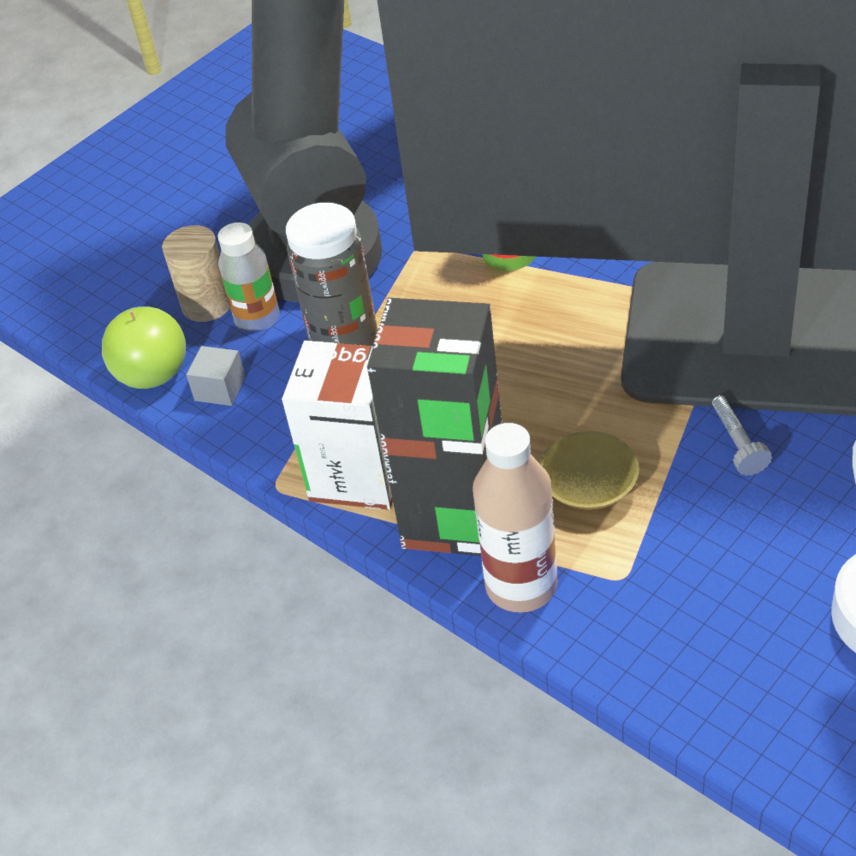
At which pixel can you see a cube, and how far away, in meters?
(216,376), 1.229 meters

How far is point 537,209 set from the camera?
46.17 inches

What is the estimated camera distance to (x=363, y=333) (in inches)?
49.46

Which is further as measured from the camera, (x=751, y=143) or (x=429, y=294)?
(x=429, y=294)

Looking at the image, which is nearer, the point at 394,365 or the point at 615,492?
the point at 394,365

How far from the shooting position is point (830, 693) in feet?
3.299

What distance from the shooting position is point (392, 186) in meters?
1.433

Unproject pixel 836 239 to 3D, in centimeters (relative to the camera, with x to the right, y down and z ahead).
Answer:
(32.3, -14.9, 114.0)

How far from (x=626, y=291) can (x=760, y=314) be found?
0.504ft

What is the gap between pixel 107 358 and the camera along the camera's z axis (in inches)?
48.96

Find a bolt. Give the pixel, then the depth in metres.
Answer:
[748,450], 1.124 metres

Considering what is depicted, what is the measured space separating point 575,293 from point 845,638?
0.421 meters

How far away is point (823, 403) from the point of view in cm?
117.0

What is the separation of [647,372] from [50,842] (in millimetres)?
963

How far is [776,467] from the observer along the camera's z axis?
3.754 feet

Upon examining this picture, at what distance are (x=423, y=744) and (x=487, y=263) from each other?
2.200ft

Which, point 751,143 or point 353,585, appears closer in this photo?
point 751,143

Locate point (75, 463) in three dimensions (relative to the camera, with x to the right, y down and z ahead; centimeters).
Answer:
(-51.5, 5.2, 210.9)

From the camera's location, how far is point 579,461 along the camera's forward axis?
1163 mm
